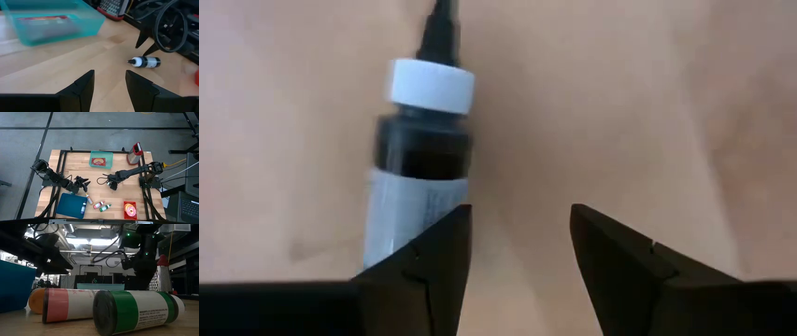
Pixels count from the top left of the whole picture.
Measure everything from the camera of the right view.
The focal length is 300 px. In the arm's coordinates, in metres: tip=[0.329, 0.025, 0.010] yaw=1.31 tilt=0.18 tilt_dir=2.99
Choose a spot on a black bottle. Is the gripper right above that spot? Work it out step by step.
Black bottle: pixel (421, 150)
Spot straight below the gripper: (522, 201)
Gap right in the image ≈ -0.033 m
Gap up in the image ≈ 0.026 m
Image right, in the arm's axes = (cos(yaw), sin(yaw)) = (cos(1.31), sin(1.31)) = (0.258, 0.966)
Image up, in the arm's axes = (-sin(yaw), cos(yaw)) = (-0.966, 0.258)
Move = gap right * image right + gap up * image up = -0.033 * (0.258, 0.966) + 0.026 * (-0.966, 0.258) = (-0.034, -0.025) m
Target = tip + move = (0.329, 0.025) + (-0.034, -0.025) = (0.295, 0.000) m
Length of the move = sqrt((-0.034)^2 + (-0.025)^2) = 0.042 m
Lined up (within 0.02 m)? 0.042 >= 0.02, so no
